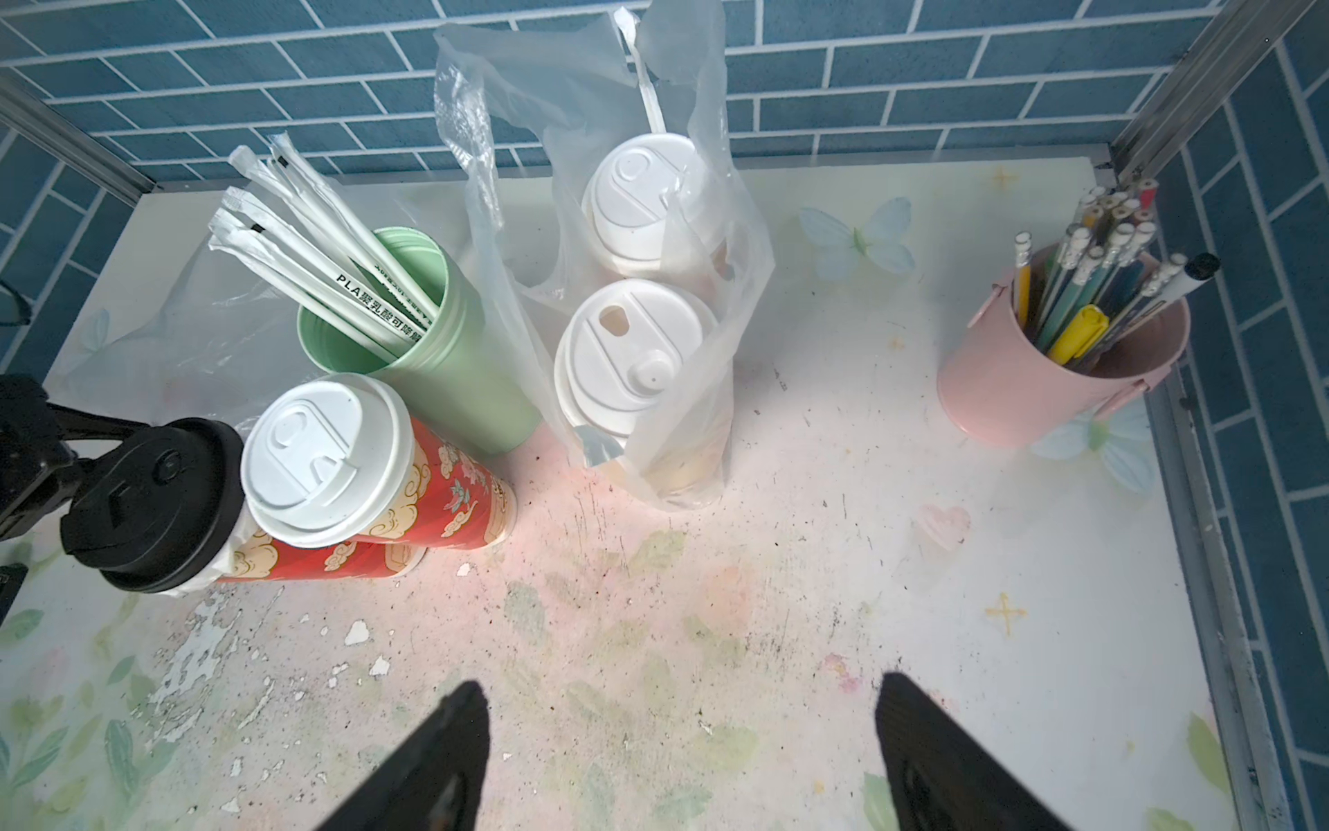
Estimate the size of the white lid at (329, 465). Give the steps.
Actual size ≈ 8.4 cm
Endpoints: (302, 385), (353, 535)
Size in the image = √((353 - 302)² + (535 - 385)²) = 158 px
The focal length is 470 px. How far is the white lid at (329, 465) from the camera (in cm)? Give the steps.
Depth = focal length × actual size / size in the image = 470 × 8.4 / 158 = 25.0 cm
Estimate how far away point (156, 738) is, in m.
0.39
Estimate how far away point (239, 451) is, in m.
0.26
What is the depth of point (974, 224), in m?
0.44
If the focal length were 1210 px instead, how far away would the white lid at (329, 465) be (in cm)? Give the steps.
Depth = focal length × actual size / size in the image = 1210 × 8.4 / 158 = 64.3 cm
